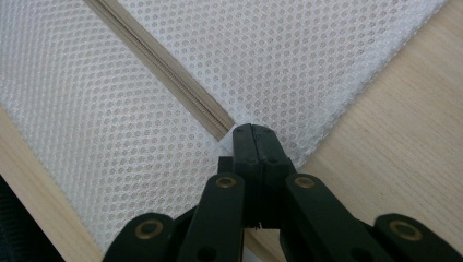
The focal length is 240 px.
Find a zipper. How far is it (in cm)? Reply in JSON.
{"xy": [186, 88], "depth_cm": 11.8}
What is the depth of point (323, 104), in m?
0.11
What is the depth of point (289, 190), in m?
0.06
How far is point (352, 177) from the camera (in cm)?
10.6
